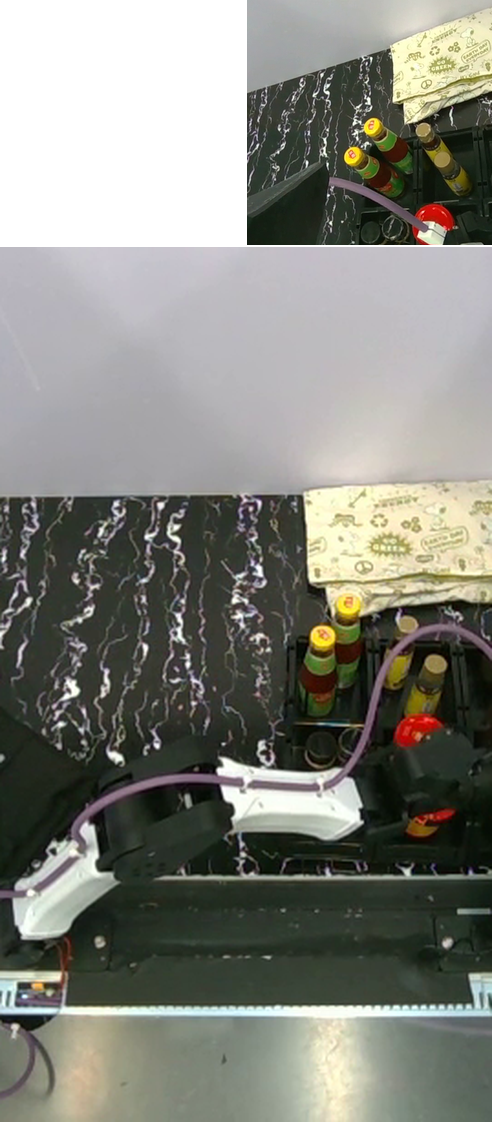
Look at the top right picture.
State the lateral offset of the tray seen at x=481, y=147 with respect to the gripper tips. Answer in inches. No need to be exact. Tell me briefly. 5 inches to the right, roughly.
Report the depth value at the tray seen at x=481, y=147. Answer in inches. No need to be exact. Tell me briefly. 22 inches, roughly.
